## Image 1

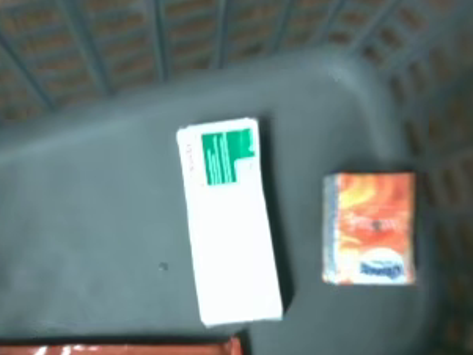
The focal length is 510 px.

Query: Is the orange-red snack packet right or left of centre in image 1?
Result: right
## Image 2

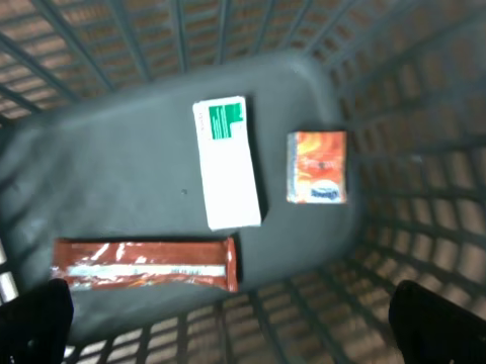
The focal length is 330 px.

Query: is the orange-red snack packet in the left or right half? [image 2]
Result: right
